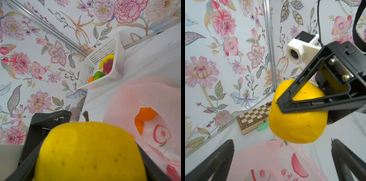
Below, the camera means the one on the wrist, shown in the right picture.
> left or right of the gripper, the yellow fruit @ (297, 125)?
right
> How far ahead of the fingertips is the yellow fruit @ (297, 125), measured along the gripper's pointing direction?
~0.8 centimetres
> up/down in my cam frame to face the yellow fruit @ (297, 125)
up
